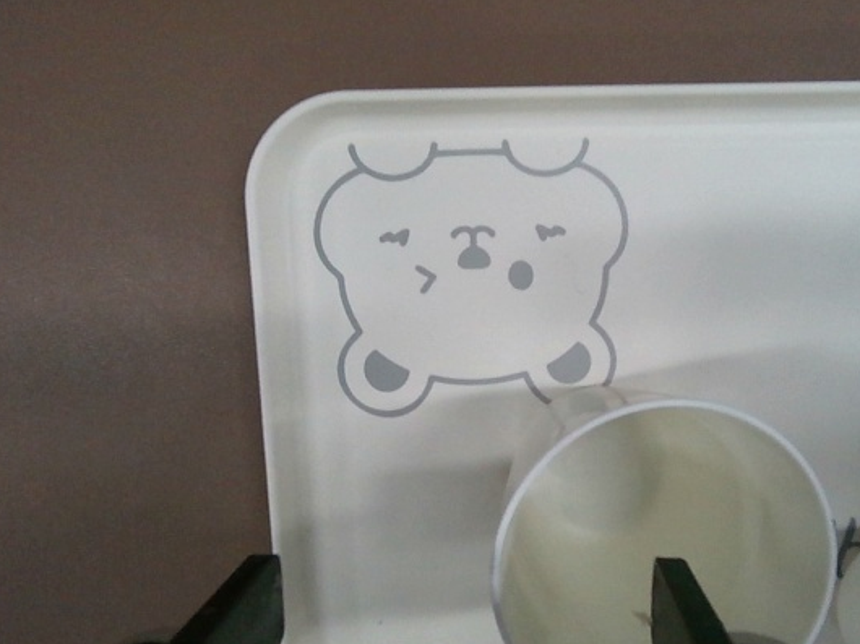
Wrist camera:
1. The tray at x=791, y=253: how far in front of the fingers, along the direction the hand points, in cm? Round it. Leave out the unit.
6
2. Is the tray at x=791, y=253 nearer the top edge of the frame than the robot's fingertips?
Yes.
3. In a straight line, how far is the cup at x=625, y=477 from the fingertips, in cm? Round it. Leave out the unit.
8
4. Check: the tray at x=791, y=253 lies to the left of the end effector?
No.
